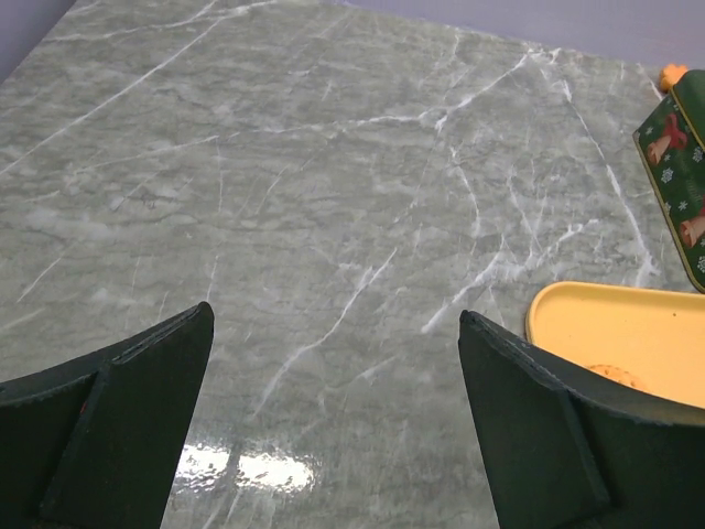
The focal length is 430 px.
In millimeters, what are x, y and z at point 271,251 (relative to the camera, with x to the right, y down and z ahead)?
(-48, -9, 260)

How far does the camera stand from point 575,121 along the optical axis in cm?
37.1

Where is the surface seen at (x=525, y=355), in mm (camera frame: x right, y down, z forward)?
(41, 21, 101)

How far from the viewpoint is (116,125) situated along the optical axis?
29.9 centimetres

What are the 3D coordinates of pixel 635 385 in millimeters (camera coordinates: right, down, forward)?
(153, 64, 230)

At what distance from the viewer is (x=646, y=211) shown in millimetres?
323

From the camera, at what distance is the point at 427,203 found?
11.70 inches

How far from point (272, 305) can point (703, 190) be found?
0.982 ft

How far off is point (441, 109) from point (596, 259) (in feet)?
0.550

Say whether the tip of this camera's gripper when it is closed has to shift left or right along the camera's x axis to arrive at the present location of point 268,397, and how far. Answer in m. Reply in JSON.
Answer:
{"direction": "left", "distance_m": 0.035}

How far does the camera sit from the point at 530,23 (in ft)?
1.385

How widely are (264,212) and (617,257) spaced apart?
0.241 metres

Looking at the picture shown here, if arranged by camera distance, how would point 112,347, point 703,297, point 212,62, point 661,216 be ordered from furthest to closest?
1. point 212,62
2. point 661,216
3. point 703,297
4. point 112,347

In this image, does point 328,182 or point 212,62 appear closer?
point 328,182

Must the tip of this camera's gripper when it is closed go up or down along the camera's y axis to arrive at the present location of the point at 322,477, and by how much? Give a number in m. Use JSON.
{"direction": "down", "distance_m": 0.080}

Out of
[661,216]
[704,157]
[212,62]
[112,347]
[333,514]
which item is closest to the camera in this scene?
[112,347]

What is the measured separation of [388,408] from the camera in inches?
8.65

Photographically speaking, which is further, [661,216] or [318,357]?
[661,216]

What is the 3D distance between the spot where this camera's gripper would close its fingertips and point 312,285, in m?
0.104

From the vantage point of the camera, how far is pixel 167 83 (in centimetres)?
32.9

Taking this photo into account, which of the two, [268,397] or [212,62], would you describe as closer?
[268,397]

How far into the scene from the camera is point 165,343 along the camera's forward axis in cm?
11.3

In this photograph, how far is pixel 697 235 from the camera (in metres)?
0.291

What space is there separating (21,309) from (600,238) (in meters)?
0.359

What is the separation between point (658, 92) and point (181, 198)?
0.450 m

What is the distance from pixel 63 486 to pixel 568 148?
1.257 ft

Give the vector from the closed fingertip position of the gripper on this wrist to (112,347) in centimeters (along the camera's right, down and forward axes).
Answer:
(-5.2, 0.2, -4.5)
